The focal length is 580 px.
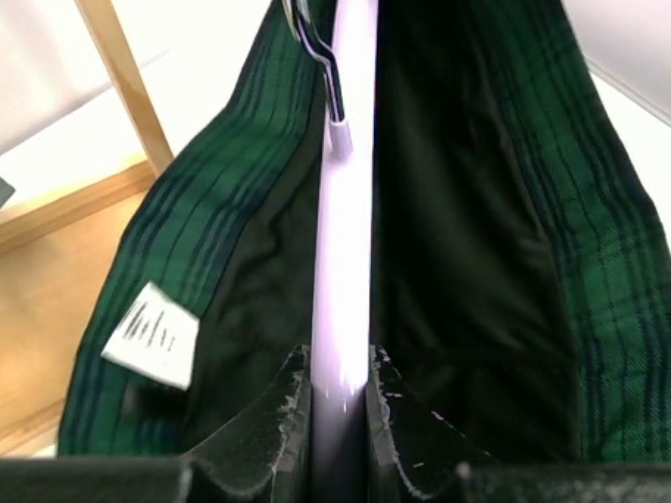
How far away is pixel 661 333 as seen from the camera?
217 mm

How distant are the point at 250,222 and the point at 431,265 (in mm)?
84

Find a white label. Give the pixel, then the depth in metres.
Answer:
(152,337), 0.212 metres

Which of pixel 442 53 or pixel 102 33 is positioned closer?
pixel 442 53

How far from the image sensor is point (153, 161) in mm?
471

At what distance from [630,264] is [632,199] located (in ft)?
0.084

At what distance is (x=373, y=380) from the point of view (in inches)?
4.47

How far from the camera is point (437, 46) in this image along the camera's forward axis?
0.838ft

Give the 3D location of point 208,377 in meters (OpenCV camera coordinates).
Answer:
(-0.049, 0.048, 0.219)

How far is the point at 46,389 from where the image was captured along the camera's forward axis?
57.3cm

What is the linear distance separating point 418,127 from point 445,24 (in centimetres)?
4.4

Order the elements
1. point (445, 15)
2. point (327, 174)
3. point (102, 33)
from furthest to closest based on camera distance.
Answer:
point (102, 33) > point (445, 15) > point (327, 174)

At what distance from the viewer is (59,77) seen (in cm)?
71.3

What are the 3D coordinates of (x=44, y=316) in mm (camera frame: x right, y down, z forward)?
(-312, 70, 612)

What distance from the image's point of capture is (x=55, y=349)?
594 millimetres

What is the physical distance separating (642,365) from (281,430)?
183 mm

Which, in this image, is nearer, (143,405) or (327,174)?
(327,174)

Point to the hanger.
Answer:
(345, 266)

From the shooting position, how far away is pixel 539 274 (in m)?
0.245
